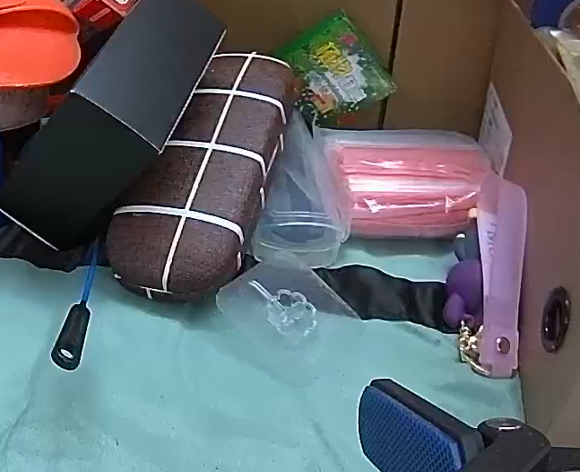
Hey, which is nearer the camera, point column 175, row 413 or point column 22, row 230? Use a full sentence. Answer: In the comparison between point column 175, row 413 and point column 22, row 230, the closer to the camera is point column 175, row 413.
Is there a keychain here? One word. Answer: Yes
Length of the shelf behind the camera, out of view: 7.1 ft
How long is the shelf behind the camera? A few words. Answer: 7.1 ft long
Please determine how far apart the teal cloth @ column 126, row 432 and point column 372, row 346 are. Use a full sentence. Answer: The teal cloth @ column 126, row 432 and point column 372, row 346 are 11.4 centimetres apart.
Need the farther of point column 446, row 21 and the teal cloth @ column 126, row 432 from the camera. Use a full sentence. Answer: Between point column 446, row 21 and the teal cloth @ column 126, row 432, the one lying at greater depth is point column 446, row 21.
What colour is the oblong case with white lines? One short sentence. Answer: The case is dark brown.
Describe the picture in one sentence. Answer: A cardboard box lined with light green cloth holds a dark case with white lines, a black box, clear plastic items, a packet of pink sticks and a strap with a purple charm, with part of a gripper at the bottom right.
